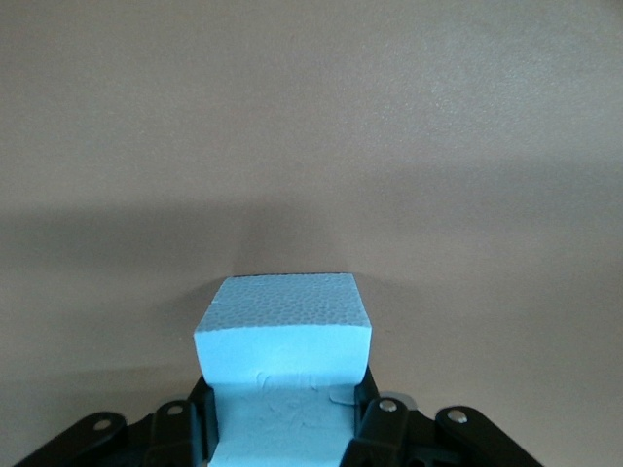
**How far does the camera sit from the light blue block?**
Roughly 12.4 cm from the viewpoint.

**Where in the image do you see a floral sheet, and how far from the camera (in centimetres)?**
This image doesn't seem to have a floral sheet in it.

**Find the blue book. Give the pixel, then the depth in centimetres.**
I can't find the blue book in this picture.

**Compute the depth of the spot at x=215, y=328 in camera coordinates.**
12.4 cm from the camera.

